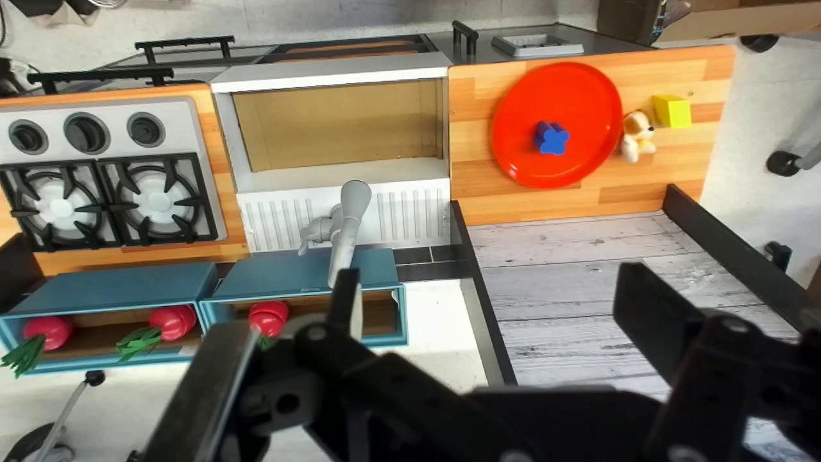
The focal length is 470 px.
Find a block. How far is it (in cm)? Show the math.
Position in the image: (671, 111)
Endpoints: (671, 95), (671, 128)
Apparent size = 128 - 95 = 33 px
Actual size ~ 4.5 cm
Distance = focal length * actual size / apparent size = 470 * 4.5 / 33 = 64.1 cm
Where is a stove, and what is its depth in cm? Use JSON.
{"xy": [110, 128], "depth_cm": 66.3}
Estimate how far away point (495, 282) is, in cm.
65.0
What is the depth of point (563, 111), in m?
0.664
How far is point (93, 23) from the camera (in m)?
1.161
